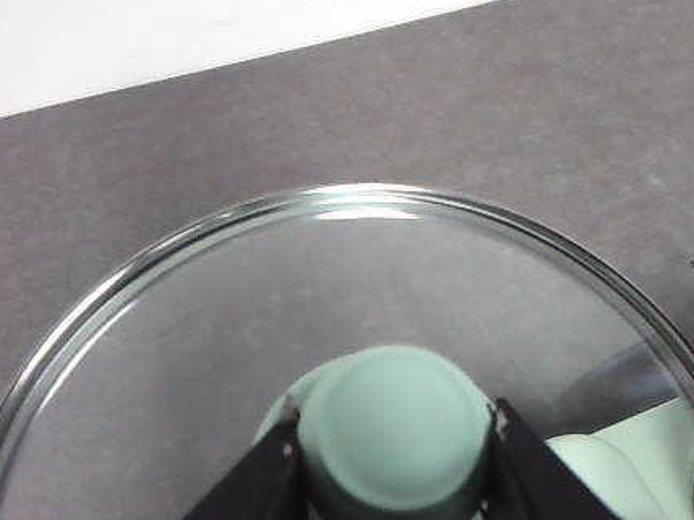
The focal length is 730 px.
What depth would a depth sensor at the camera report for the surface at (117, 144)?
20.6 inches

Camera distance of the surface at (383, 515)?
3.9 inches

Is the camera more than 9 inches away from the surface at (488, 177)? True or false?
true

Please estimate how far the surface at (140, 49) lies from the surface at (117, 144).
2.8 inches

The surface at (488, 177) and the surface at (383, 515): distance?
17.0 inches

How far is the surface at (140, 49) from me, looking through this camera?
20.9 inches

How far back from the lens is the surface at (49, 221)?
19.1 inches

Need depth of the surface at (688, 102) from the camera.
21.9 inches

